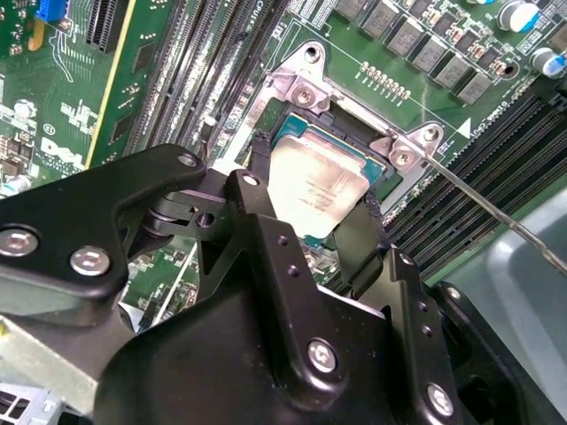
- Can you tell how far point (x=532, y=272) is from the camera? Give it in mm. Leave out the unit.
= 146
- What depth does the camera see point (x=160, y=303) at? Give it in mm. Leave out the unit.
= 222
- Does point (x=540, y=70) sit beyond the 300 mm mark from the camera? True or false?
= false
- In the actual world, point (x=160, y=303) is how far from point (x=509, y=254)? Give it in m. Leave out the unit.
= 0.195
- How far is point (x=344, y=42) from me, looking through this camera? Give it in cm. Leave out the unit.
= 12.2
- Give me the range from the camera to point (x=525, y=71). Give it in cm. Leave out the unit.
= 12.2
